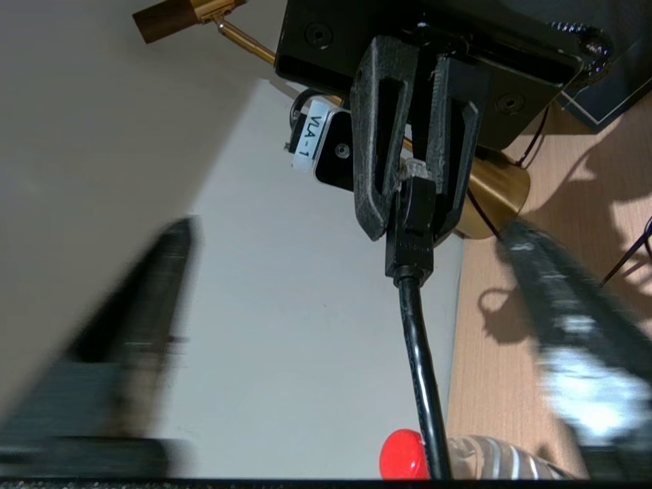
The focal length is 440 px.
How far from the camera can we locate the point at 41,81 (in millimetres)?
461

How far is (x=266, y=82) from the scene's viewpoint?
62.3 centimetres

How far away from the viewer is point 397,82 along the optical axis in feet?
0.505

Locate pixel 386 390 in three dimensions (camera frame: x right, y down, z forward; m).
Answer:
(0.069, 0.168, 0.513)

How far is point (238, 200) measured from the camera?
1.722 ft

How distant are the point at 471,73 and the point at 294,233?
395 millimetres

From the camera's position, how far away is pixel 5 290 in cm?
37.2

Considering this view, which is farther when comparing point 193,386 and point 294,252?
point 294,252

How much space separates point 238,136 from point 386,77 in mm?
439

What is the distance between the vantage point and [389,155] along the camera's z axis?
0.143 m

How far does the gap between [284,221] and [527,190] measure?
33.3 cm

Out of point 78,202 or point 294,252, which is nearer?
point 78,202

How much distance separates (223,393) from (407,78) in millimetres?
360

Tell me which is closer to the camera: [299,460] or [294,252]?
[299,460]

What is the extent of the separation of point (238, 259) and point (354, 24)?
35.5 cm

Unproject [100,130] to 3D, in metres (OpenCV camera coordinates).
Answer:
(-0.245, -0.124, 0.474)

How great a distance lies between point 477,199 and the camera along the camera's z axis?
23.82 inches

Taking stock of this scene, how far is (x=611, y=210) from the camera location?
47.5 centimetres

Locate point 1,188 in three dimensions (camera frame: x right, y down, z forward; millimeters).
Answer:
(-303, -52, 401)

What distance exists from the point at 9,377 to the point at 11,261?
10.2cm

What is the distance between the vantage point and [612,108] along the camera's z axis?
0.534 meters
